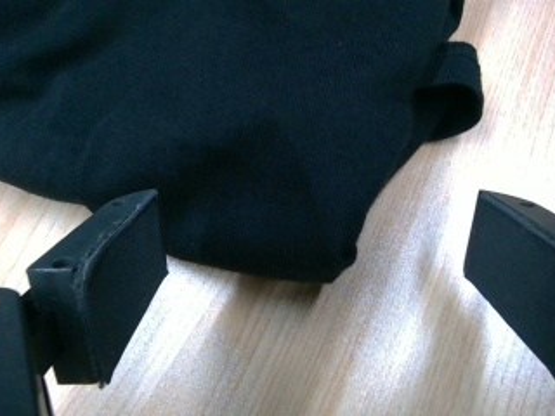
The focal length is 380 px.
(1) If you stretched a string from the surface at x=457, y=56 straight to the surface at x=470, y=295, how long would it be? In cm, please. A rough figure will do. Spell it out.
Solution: seven centimetres
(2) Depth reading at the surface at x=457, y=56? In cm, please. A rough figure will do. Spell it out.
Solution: twelve centimetres
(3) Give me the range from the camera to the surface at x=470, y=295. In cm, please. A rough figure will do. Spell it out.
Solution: eleven centimetres
